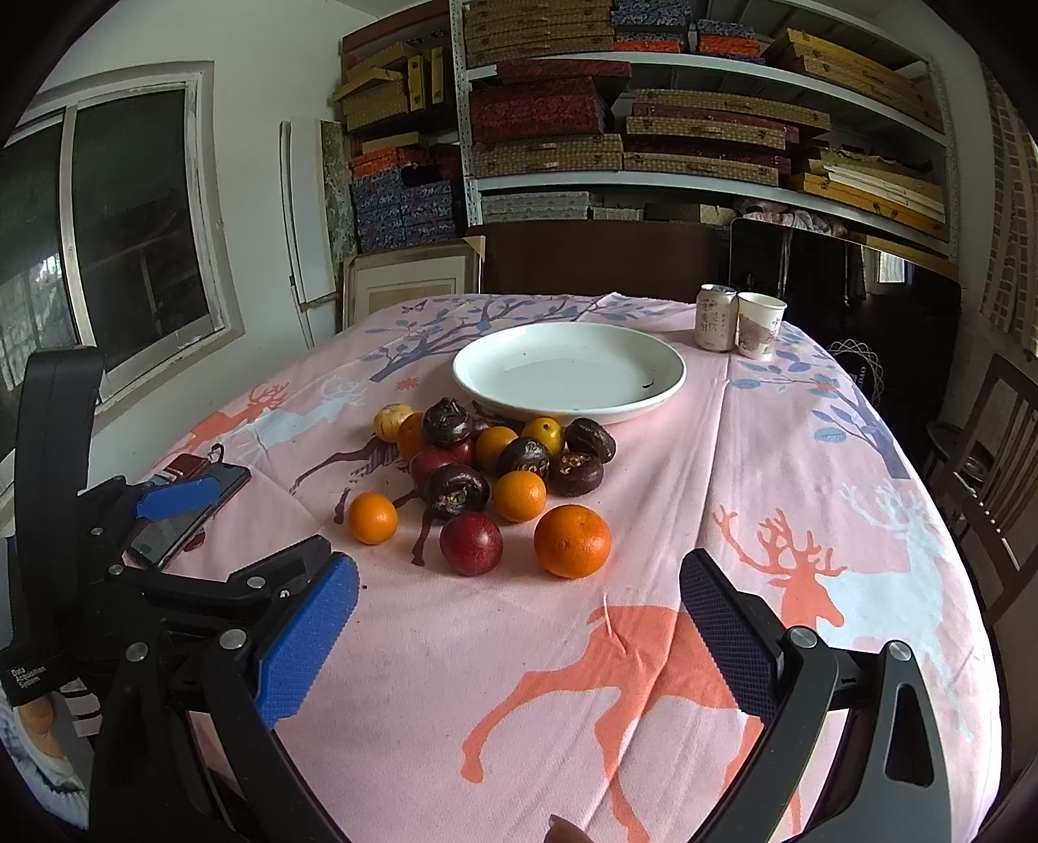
If I'm looking through this camera, how far away is the paper cup seen at (762, 311)?
The camera is 44.3 cm from the paper cup seen at (762, 311).

Distance from camera: which is greater, the dark fruit seen at (470, 539) or the white plate seen at (560, 370)?
The white plate, by depth.

Not the pixel distance, the real one: how far is the paper cup seen at (762, 311) from the dark fruit seen at (470, 539)?
I'd say 47.2 cm.

Can the hand, opened 6 cm, get around the dark fruit seen at (470, 539)? Write 1 for yes and 0 for no.
1

